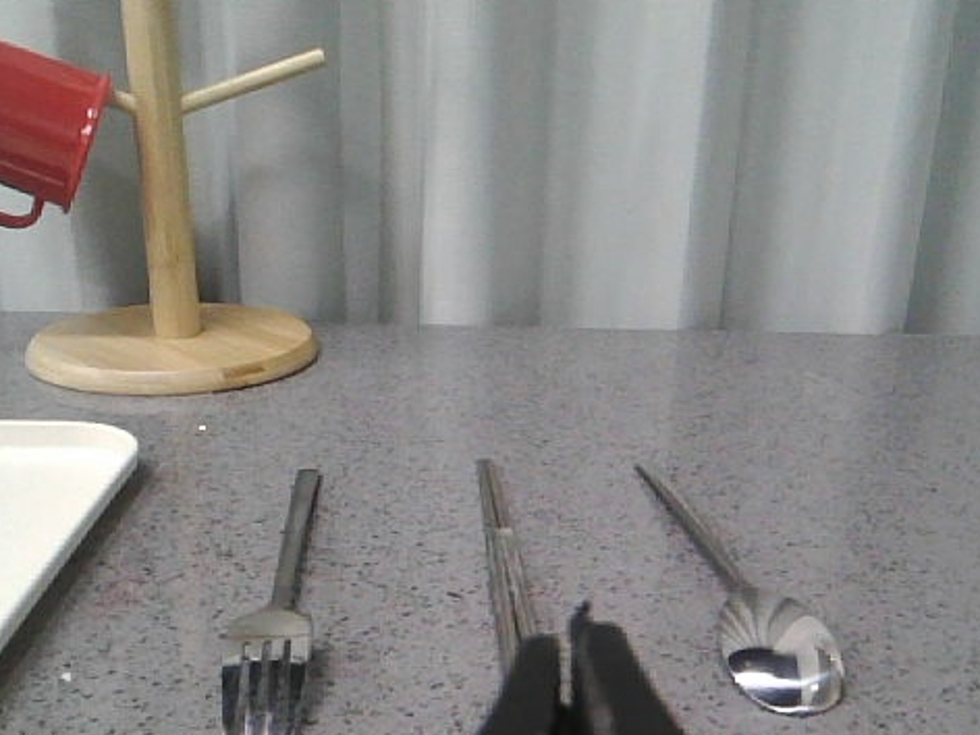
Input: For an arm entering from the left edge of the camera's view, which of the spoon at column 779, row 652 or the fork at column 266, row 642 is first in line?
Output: The fork
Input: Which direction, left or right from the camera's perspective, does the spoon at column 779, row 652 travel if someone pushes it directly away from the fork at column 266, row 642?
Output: Right
